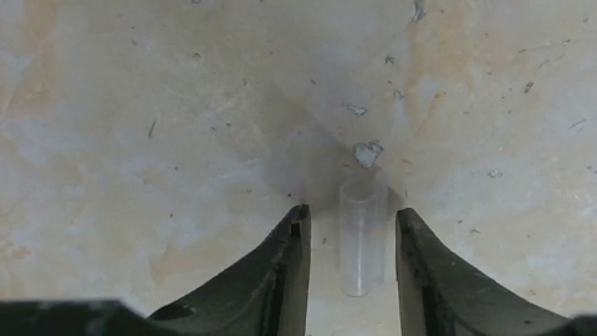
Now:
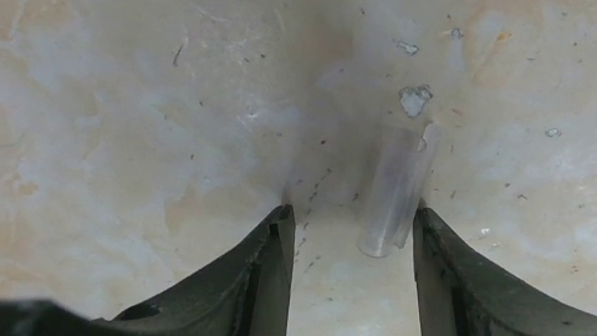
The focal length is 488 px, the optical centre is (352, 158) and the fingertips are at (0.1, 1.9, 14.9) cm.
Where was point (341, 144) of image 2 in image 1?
[306, 196]
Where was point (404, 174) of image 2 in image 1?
[366, 219]
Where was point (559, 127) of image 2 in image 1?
[499, 169]
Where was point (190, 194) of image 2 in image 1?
[172, 249]
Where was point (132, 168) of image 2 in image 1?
[117, 229]
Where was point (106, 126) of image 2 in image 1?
[91, 193]
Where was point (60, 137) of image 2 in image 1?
[49, 206]
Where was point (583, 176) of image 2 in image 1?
[527, 209]
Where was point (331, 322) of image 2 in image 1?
out of view
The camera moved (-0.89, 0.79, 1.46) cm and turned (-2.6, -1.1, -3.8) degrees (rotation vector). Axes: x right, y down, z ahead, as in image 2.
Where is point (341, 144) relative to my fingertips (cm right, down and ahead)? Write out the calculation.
Same point in image 1: (306, 196)
Lens distortion: small
With the camera's turn undone = (306, 196) rotated by (2.6, 1.1, 3.8) degrees = (314, 171)
Disparity in x = 314 − 341 = -27 px
Pixels from centre = 314 − 352 = -38 px
Depth = (focal length × move right − pixels from centre × move ahead) ÷ disparity = (488 × (-0.89) − (-38) × 1.46) ÷ (-27) = (-434.32 − (-55.48)) ÷ (-27) = -378.84 ÷ (-27) = 14.0 cm
Right of the camera = (x − centre x) × depth ÷ focal length = (341 − 352) × 14.0 ÷ 488 = -0.3 cm
Down from the camera = (y − centre y) × depth ÷ focal length = (144 − 158) × 14.0 ÷ 488 = -0.4 cm
Offset = (right, down, depth) − fingertips = (-0.3, -0.4, 14.0) − (0.1, 1.9, 14.9) = (-0.4, -2.3, -0.9) cm
Would closing now pinch that exact spot? no
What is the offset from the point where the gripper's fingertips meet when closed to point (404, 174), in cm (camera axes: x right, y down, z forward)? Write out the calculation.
Same point in image 1: (366, 219)
Lens distortion: small
With the camera's turn undone = (366, 219) rotated by (2.6, 1.1, 3.8) degrees = (372, 198)
Disparity in x = 372 − 404 = -32 px
Pixels from centre = 372 − 352 = 20 px
Depth = (focal length × move right − pixels from centre × move ahead) ÷ disparity = (488 × (-0.89) − 20 × 1.46) ÷ (-32) = (-434.32 − 29.2) ÷ (-32) = -463.52 ÷ (-32) = 14.5 cm
Right of the camera = (x − centre x) × depth ÷ focal length = (404 − 352) × 14.5 ÷ 488 = 1.5 cm
Down from the camera = (y − centre y) × depth ÷ focal length = (174 − 158) × 14.5 ÷ 488 = 0.5 cm
Offset = (right, down, depth) − fingertips = (1.5, 0.5, 14.5) − (0.1, 1.9, 14.9) = (1.4, -1.4, -0.4) cm
Would closing now pinch that exact spot? maybe
